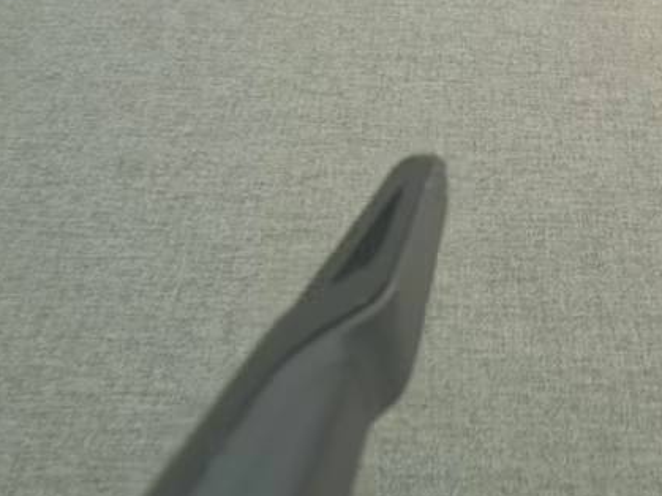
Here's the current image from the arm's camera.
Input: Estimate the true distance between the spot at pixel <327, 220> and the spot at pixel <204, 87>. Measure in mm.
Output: Around 67 mm.
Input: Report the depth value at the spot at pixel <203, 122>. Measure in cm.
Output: Around 23.9 cm.
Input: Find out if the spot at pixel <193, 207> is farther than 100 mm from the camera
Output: Yes.
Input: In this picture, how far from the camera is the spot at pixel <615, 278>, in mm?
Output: Around 190 mm.
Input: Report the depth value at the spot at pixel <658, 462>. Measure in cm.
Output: Around 16.4 cm.
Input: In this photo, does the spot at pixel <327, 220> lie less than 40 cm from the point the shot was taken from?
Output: Yes.
